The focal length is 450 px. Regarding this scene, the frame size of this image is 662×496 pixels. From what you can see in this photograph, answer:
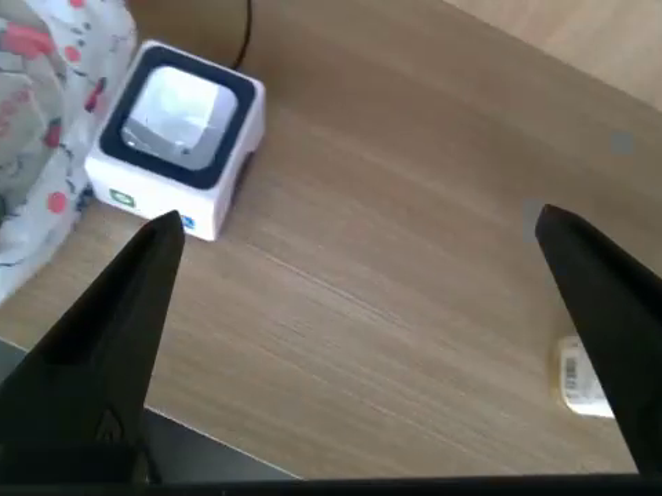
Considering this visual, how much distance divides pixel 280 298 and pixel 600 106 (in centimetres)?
41.4

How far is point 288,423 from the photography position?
32.7cm

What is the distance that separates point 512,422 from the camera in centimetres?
36.8

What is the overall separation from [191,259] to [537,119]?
0.380 meters

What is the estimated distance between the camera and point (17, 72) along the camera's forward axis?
35.9 centimetres

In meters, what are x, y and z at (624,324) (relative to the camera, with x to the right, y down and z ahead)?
(0.057, 0.015, 0.087)

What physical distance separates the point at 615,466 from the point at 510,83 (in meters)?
0.379

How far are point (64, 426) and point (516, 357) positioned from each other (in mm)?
384

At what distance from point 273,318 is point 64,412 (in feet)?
0.931

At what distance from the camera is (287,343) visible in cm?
34.5

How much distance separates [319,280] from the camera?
36.7cm

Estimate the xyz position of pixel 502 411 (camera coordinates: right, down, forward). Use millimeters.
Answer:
(141, 134, 370)

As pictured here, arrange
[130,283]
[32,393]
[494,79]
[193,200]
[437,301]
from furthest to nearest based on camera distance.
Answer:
1. [494,79]
2. [437,301]
3. [193,200]
4. [130,283]
5. [32,393]

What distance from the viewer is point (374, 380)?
352 mm

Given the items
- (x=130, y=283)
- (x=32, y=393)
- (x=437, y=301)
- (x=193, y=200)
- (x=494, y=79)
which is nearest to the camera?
(x=32, y=393)

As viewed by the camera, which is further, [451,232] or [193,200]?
[451,232]

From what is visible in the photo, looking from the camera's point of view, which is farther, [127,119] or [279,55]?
[279,55]

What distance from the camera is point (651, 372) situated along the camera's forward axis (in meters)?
0.080

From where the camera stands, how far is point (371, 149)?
1.374 feet

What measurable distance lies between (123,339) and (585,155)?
511 millimetres

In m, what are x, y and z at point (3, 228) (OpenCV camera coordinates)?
(-0.211, -0.013, 0.282)

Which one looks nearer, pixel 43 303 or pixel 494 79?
pixel 43 303

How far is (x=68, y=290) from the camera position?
12.62 inches
